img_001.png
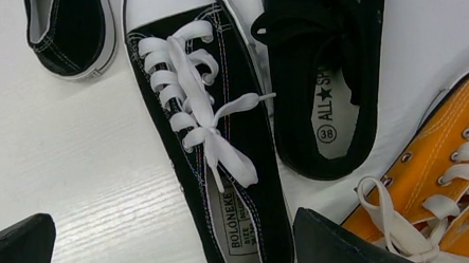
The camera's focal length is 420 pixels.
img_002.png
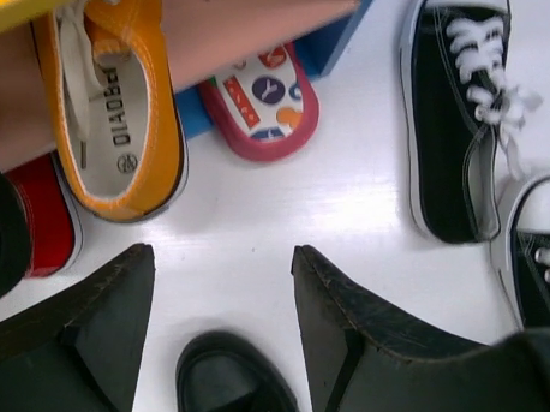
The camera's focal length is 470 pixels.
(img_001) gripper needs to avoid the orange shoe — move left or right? Left.
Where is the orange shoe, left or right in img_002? Left.
